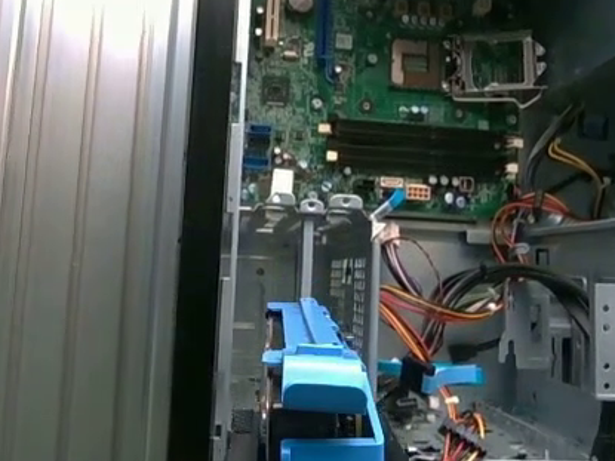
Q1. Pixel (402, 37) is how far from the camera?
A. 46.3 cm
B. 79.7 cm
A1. A

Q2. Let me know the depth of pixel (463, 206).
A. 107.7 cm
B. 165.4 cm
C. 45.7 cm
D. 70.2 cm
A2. C

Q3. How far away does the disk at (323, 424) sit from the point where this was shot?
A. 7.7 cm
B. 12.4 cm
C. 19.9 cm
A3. B

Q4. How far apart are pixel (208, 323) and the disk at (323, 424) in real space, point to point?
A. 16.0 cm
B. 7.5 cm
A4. A

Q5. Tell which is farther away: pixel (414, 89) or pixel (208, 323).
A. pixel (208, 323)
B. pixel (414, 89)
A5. B

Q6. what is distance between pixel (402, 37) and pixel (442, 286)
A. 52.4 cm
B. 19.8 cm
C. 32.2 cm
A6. B

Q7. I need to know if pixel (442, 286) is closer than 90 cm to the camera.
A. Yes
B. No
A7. A

